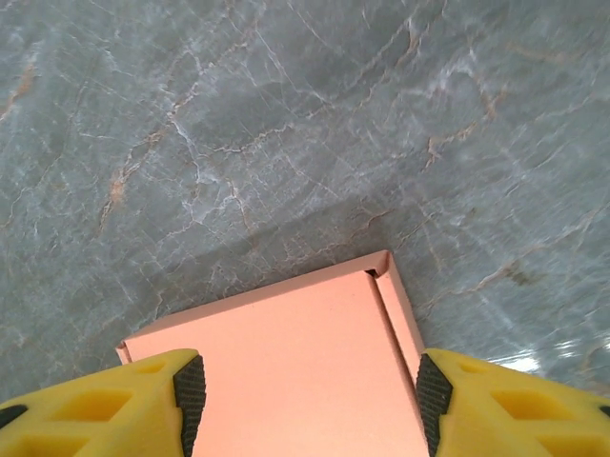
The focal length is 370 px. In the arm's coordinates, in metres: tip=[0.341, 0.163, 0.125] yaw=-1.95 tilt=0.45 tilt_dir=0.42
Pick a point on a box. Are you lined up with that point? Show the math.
Box: pixel (310, 354)
Going straight down, the gripper lands at: (362, 287)
Error right in the picture ≈ -0.023 m
Error up in the picture ≈ -0.033 m
Picture right, in the arm's axes = (cos(yaw), sin(yaw)) = (cos(-1.95), sin(-1.95)) = (-0.370, -0.929)
Picture up, in the arm's axes = (-sin(yaw), cos(yaw)) = (0.929, -0.370)
Move = error right · picture right + error up · picture up = -0.023 · (-0.370, -0.929) + (-0.033) · (0.929, -0.370) = (-0.022, 0.034) m
Target = tip + move = (0.341, 0.163) + (-0.022, 0.034) = (0.319, 0.197) m
Distance to move = √((-0.022)² + 0.034²) = 0.040 m
Lined up (within 0.02 m)? 0.040 ≥ 0.02, so no
